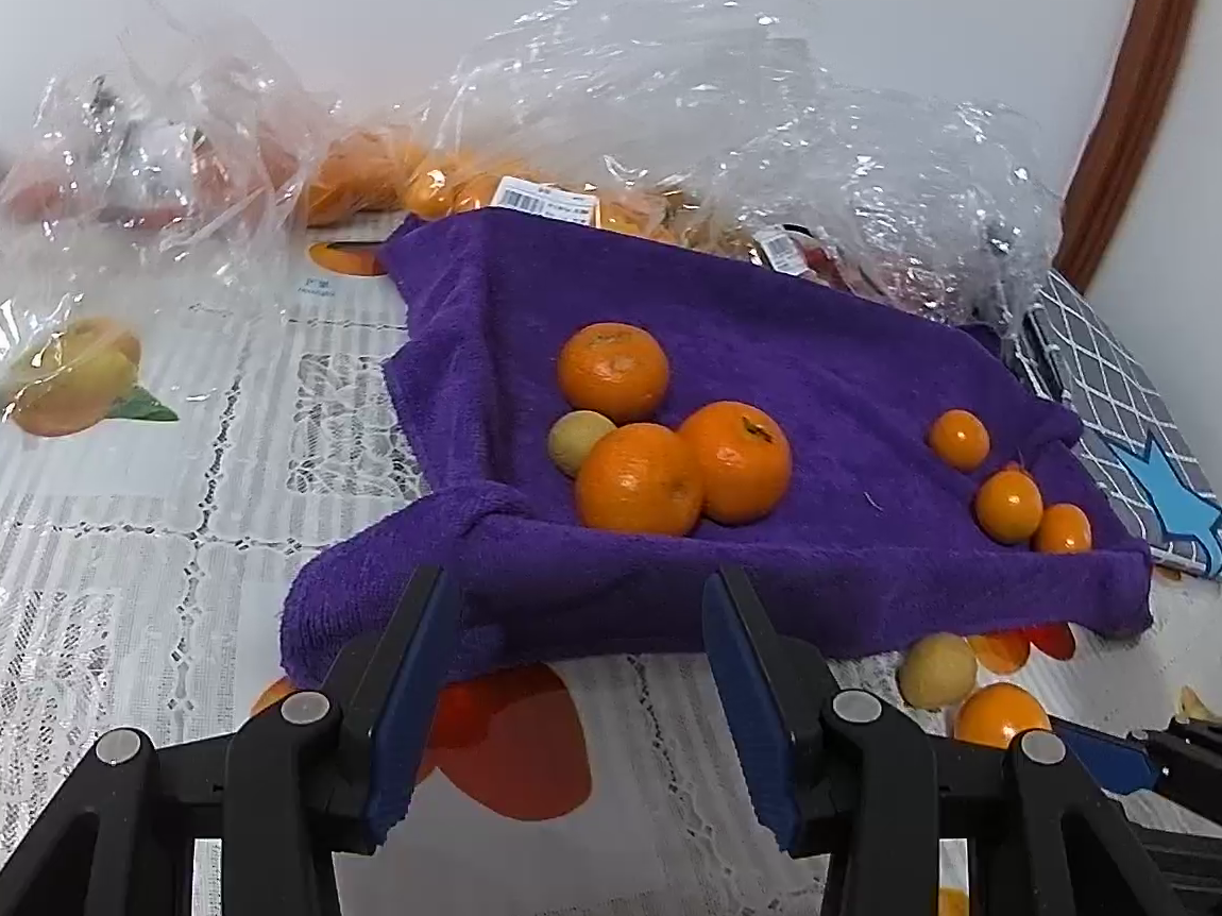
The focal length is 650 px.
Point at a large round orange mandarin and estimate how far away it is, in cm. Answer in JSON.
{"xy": [641, 481], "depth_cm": 18.6}
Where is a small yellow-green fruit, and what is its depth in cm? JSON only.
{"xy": [576, 433], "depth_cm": 21.4}
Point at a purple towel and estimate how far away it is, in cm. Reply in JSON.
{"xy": [870, 558], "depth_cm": 18.1}
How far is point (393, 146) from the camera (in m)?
0.356
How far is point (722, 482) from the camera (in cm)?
21.0
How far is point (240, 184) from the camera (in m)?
0.254
